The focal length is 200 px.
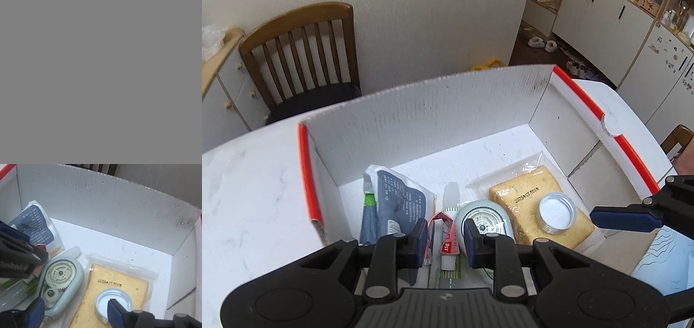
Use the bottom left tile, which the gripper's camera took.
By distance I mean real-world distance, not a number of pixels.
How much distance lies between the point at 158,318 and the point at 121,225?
148 millimetres

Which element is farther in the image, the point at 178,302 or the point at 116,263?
the point at 116,263

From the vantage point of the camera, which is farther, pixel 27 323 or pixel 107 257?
pixel 107 257

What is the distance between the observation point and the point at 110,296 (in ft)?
0.714

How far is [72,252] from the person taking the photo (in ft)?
0.920

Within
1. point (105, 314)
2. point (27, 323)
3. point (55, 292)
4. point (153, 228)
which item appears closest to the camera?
point (27, 323)

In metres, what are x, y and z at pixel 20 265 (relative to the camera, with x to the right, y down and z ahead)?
(-0.053, 0.013, 0.124)

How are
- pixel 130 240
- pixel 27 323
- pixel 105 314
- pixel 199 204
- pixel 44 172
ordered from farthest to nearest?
1. pixel 199 204
2. pixel 130 240
3. pixel 44 172
4. pixel 105 314
5. pixel 27 323

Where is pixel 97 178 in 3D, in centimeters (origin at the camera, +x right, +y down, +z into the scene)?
(-0.4, -8.9, 25.5)

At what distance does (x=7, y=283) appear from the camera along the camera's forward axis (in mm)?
235

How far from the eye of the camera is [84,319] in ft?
0.674

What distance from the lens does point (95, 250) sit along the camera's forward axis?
0.307 meters

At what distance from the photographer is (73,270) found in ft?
0.779

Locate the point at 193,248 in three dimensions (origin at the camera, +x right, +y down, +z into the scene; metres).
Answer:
(0.125, 0.002, 0.247)

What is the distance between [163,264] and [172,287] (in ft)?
0.151

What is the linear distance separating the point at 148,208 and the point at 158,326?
0.205 meters

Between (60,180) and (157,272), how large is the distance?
199mm

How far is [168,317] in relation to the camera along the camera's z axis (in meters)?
0.249

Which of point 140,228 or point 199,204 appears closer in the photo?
point 140,228

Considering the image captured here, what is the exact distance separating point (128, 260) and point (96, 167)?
84.2 centimetres

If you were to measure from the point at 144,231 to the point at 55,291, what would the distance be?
6.37 inches

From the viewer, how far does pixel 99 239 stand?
1.050ft

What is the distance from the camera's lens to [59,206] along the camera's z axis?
0.306 m
